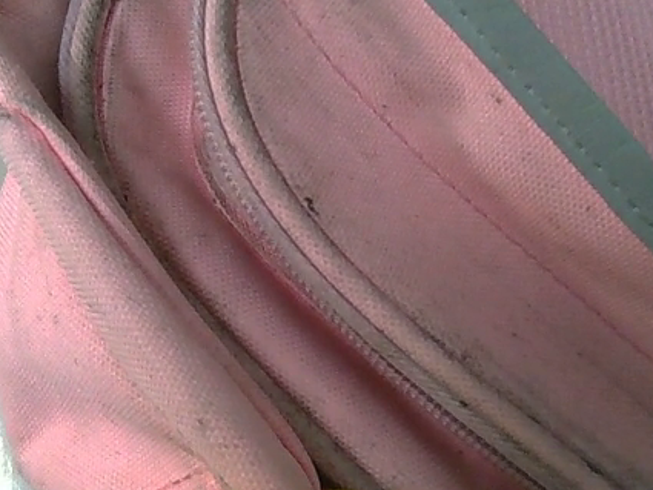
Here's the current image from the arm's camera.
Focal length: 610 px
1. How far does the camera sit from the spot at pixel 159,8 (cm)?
11.3
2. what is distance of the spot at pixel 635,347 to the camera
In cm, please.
11.9
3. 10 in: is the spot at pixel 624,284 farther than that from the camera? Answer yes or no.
no
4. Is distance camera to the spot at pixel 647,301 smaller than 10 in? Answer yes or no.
yes
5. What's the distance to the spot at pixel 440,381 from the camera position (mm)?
100
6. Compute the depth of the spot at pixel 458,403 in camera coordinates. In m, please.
0.100
